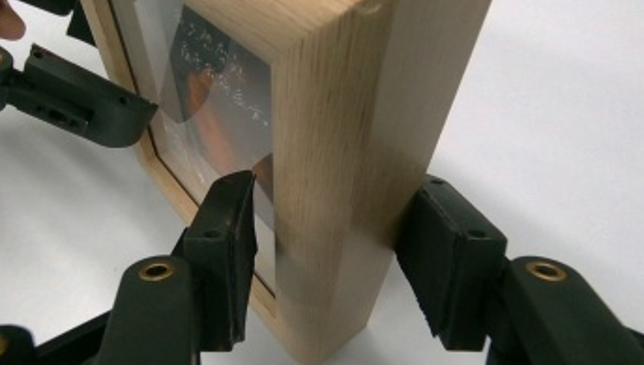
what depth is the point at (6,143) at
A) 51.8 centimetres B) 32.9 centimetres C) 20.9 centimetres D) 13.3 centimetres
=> C
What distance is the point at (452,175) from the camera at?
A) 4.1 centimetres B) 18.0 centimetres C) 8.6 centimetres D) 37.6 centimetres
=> B
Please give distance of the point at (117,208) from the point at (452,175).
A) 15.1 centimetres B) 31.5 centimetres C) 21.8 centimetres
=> A
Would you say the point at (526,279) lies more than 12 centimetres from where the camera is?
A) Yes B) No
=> B
